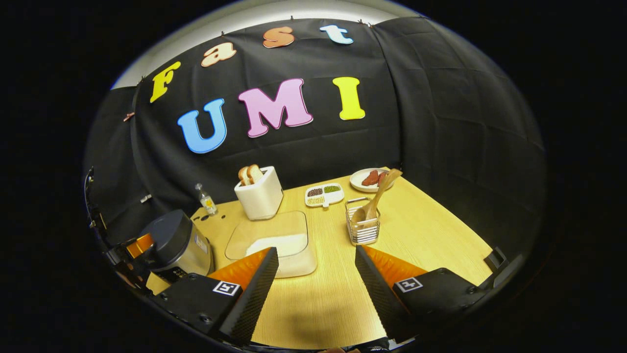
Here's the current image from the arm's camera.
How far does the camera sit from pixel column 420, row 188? About 911 millimetres from the camera.
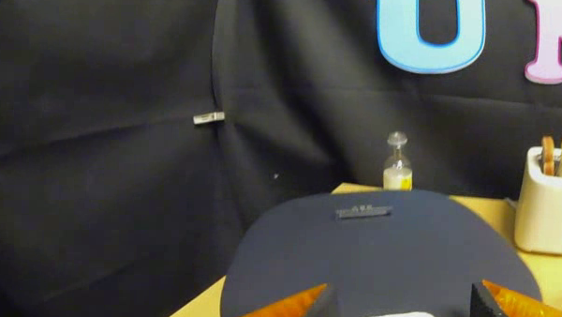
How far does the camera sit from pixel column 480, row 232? About 207 millimetres from the camera.
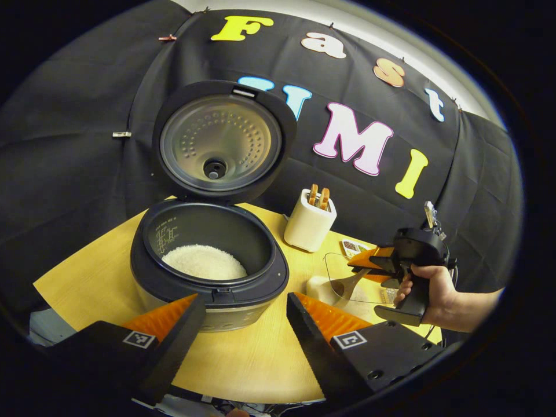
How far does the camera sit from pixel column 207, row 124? About 251 millimetres from the camera.
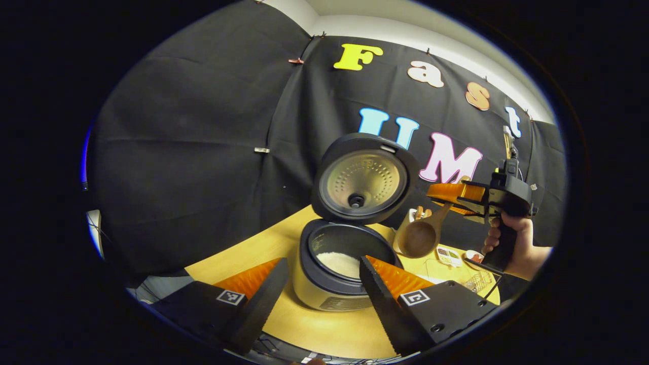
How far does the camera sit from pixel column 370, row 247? About 395 millimetres from the camera.
